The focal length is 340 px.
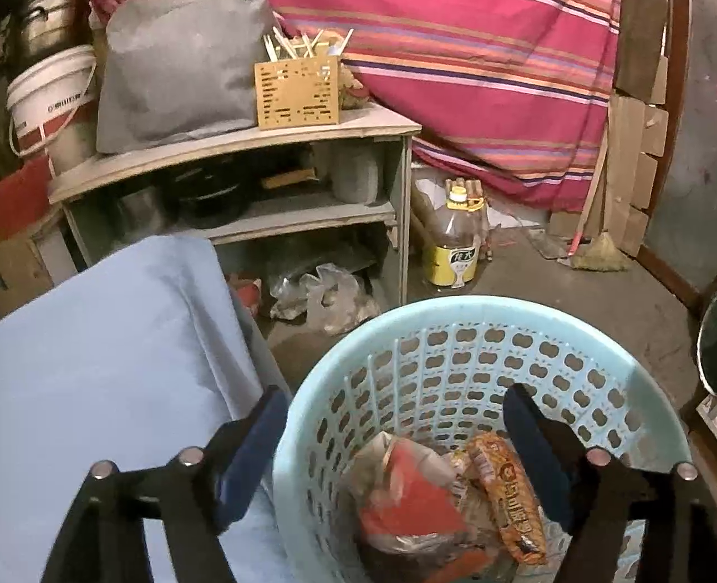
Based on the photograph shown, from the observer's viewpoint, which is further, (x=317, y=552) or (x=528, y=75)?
(x=528, y=75)

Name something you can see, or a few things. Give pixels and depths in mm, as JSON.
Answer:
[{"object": "orange snack packet", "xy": [509, 497], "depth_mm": 243}, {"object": "oil bottle", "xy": [453, 247], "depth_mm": 930}, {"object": "light blue perforated trash basket", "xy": [448, 353], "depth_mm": 260}, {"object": "wooden shelf", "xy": [237, 147], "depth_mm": 529}]

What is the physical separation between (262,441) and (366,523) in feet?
0.628

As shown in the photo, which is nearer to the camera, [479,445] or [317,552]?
[317,552]

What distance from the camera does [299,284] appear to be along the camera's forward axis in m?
0.836

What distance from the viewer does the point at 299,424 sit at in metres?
0.164

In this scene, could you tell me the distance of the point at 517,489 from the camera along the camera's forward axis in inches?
9.72

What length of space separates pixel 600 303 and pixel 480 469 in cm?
103.6

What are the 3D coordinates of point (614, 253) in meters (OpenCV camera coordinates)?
(1.041, -0.162, 1.105)

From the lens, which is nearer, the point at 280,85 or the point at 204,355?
the point at 204,355

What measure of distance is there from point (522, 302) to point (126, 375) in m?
0.311

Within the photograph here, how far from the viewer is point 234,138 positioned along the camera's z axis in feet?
1.781

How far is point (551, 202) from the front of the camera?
1.208m

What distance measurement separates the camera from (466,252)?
0.942 meters

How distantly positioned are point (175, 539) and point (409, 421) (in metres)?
0.272

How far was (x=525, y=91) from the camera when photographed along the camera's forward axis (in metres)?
0.869

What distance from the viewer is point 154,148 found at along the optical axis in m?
0.593

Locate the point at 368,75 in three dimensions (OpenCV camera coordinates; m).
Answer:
(0.013, -0.578, 0.786)
